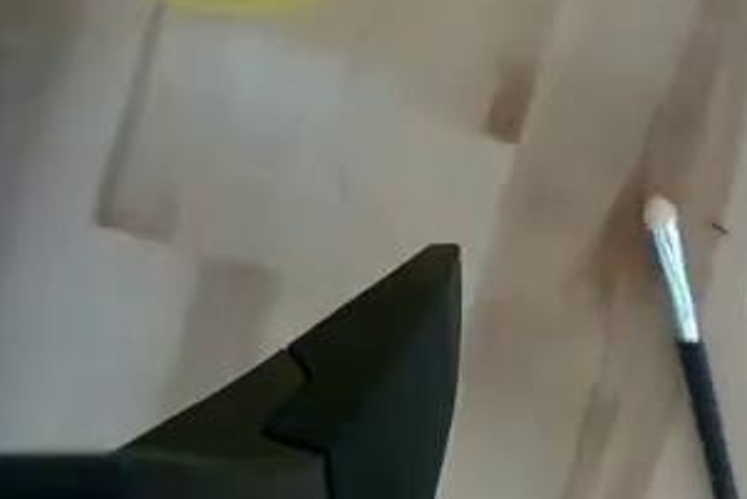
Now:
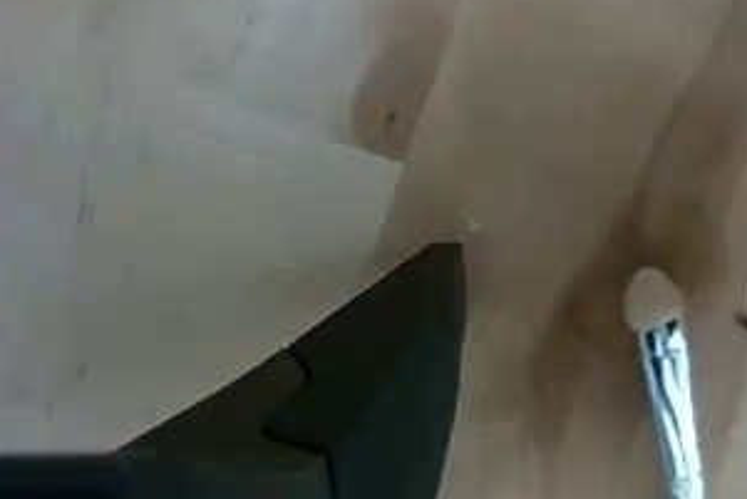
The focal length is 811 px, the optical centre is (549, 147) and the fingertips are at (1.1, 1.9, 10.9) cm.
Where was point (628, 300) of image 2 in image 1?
[645, 214]
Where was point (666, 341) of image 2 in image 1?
[667, 234]
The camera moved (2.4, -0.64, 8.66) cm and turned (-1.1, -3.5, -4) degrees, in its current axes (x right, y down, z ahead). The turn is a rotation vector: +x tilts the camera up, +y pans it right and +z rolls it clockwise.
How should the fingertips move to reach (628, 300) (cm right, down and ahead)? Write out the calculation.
Same point in image 1: (645, 214)
Lens distortion: small
Corrected for the turn = (645, 214) rotated by (1.1, 3.5, 4) degrees = (691, 207)
Parallax in y = 207 - 300 = -93 px
Pixels from centre = 207 - 147 = 60 px
Depth = (focal length · move down - pixels from centre · move ahead) / parallax = (811 · (-0.64) - 60 · 8.66) / (-93) = (-519.04 - 519.6) / (-93) = -1038.64 / (-93) = 11.2 cm
Right of the camera = (x - centre x) · depth / focal length = (628 - 549) · 11.2 / 811 = 1.1 cm
Down from the camera = (y - centre y) · depth / focal length = (300 - 147) · 11.2 / 811 = 2.1 cm
From the fingertips = (right, down, depth) - fingertips = (1.1, 2.1, 11.2) - (1.1, 1.9, 10.9) = (0.0, 0.2, 0.3) cm
Is that point where the fingertips would close? yes
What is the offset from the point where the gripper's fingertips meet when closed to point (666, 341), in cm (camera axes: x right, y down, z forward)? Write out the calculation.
Same point in image 1: (667, 234)
Lens distortion: small
Corrected for the turn = (667, 234) rotated by (1.1, 3.5, 4) degrees = (712, 229)
Parallax in y = 229 - 341 = -112 px
Pixels from centre = 229 - 147 = 82 px
Depth = (focal length · move down - pixels from centre · move ahead) / parallax = (811 · (-0.64) - 82 · 8.66) / (-112) = (-519.04 - 710.12) / (-112) = -1229.16 / (-112) = 11.0 cm
Right of the camera = (x - centre x) · depth / focal length = (666 - 549) · 11.0 / 811 = 1.6 cm
Down from the camera = (y - centre y) · depth / focal length = (341 - 147) · 11.0 / 811 = 2.6 cm
From the fingertips = (right, down, depth) - fingertips = (1.6, 2.6, 11.0) - (1.1, 1.9, 10.9) = (0.5, 0.7, 0.1) cm
Is that point where the fingertips would close? yes
